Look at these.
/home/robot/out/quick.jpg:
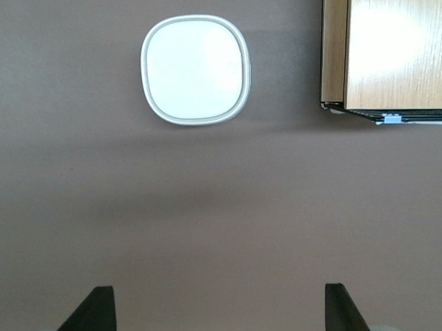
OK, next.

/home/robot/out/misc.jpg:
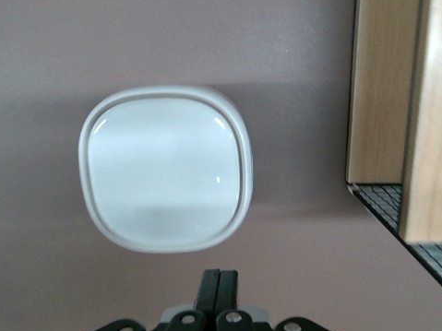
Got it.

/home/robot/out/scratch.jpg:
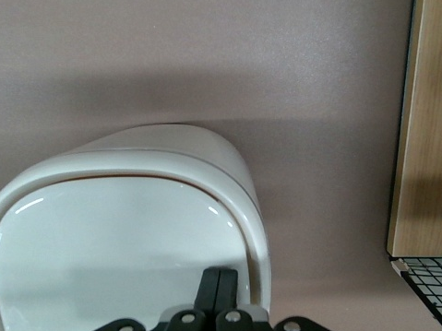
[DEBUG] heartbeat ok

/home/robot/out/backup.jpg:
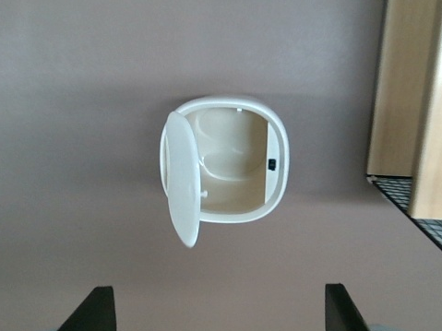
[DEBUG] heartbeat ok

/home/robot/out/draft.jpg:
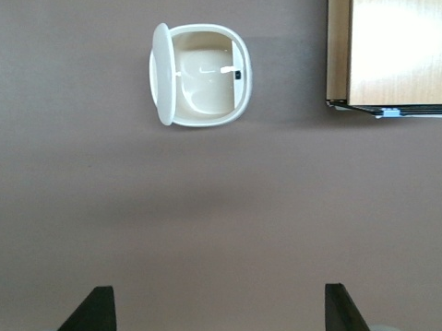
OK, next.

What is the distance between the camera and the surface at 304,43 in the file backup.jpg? From the lens, the surface at 304,43 in the file backup.jpg is about 0.452 m away.
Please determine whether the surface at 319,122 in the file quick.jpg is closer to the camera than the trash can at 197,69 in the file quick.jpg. Nope
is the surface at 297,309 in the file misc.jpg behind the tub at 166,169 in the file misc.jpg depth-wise Yep
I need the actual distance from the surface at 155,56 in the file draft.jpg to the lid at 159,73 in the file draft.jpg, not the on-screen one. Taking depth into account, the surface at 155,56 in the file draft.jpg and the lid at 159,73 in the file draft.jpg are 0.024 m apart.
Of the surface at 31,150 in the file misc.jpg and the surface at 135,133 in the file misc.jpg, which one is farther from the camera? Depth comparison of the surface at 135,133 in the file misc.jpg and the surface at 31,150 in the file misc.jpg: the farther is the surface at 31,150 in the file misc.jpg.
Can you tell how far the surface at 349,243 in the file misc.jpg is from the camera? The surface at 349,243 in the file misc.jpg is at a depth of 0.425 m.
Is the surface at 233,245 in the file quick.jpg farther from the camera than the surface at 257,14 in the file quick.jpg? Yep
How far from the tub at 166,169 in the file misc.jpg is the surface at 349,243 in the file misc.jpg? Between the surface at 349,243 in the file misc.jpg and the tub at 166,169 in the file misc.jpg, the distance is 0.265 m.
